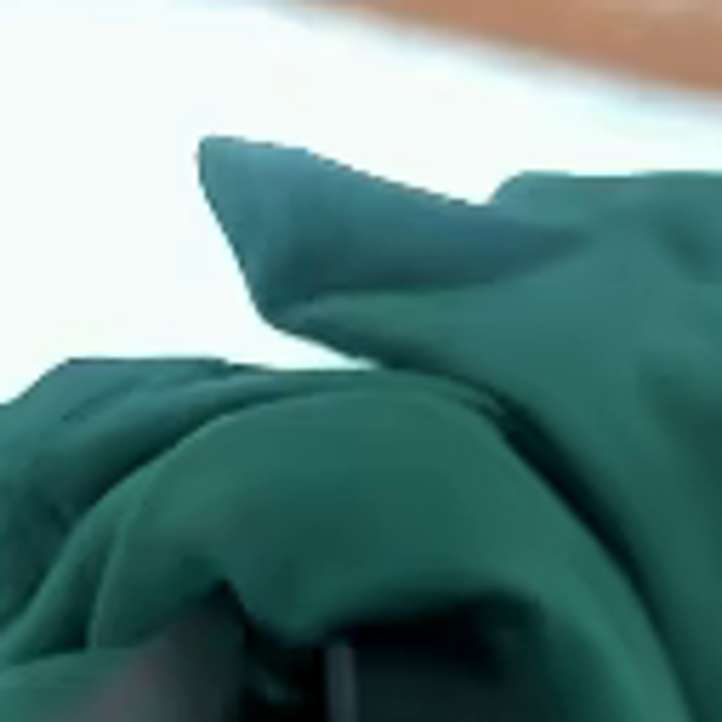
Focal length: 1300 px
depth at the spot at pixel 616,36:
750 mm
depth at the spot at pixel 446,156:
732 mm
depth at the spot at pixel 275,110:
778 mm
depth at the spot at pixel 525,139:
727 mm
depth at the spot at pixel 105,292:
736 mm
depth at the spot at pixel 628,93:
730 mm
